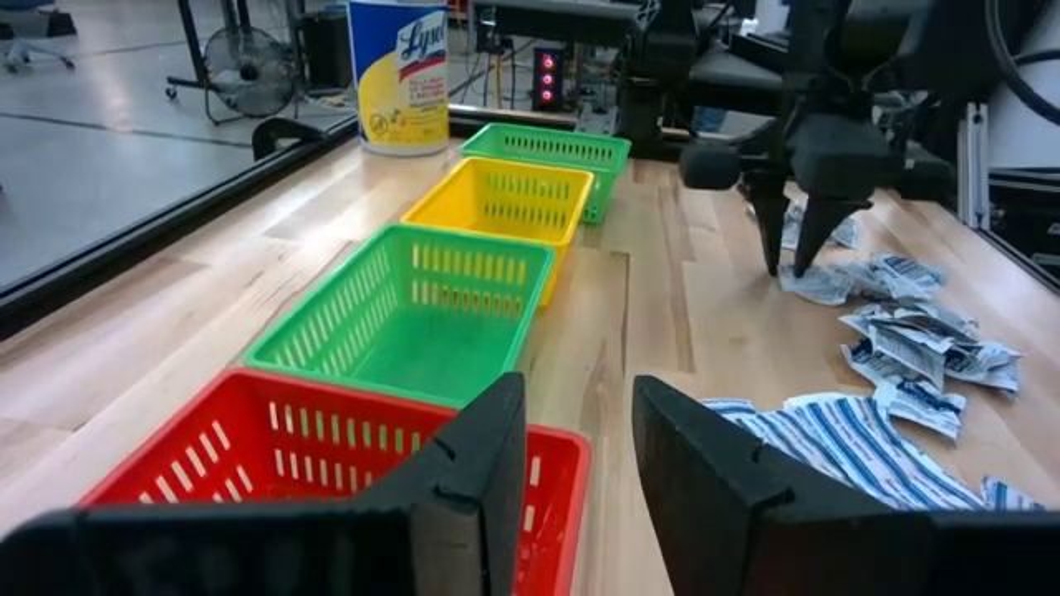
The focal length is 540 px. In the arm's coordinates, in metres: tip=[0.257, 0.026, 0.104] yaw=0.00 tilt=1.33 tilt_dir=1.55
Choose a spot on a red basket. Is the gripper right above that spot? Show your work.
Red basket: pixel (274, 437)
Spot straight below the gripper: (554, 585)
Error right in the picture ~ -0.118 m
Error up in the picture ~ 0.081 m
Picture right, in the arm's axes = (cos(yaw), sin(yaw)) = (cos(0.00), sin(0.00)) = (1.000, 0.000)
Picture up, in the arm's axes = (-sin(yaw), cos(yaw)) = (0.000, 1.000)
Move = error right * picture right + error up * picture up = -0.118 * (1.000, 0.000) + 0.081 * (0.000, 1.000) = (-0.118, 0.081) m
Target = tip + move = (0.257, 0.026) + (-0.118, 0.081) = (0.139, 0.107) m
Length of the move = sqrt((-0.118)**2 + 0.081**2) = 0.143 m
Lined up (within 0.02 m)? 0.143 >= 0.02, so no
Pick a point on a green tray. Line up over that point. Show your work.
Green tray: pixel (409, 328)
Spot straight below the gripper: (554, 585)
Error right in the picture ~ -0.084 m
Error up in the picture ~ 0.204 m
Picture right, in the arm's axes = (cos(yaw), sin(yaw)) = (cos(0.00), sin(0.00)) = (1.000, 0.000)
Picture up, in the arm's axes = (-sin(yaw), cos(yaw)) = (0.000, 1.000)
Move = error right * picture right + error up * picture up = -0.084 * (1.000, 0.000) + 0.204 * (0.000, 1.000) = (-0.084, 0.204) m
Target = tip + move = (0.257, 0.026) + (-0.084, 0.204) = (0.173, 0.230) m
Length of the move = sqrt((-0.084)**2 + 0.204**2) = 0.221 m
Lined up to begin with (within 0.02 m)? 0.221 >= 0.02, so no
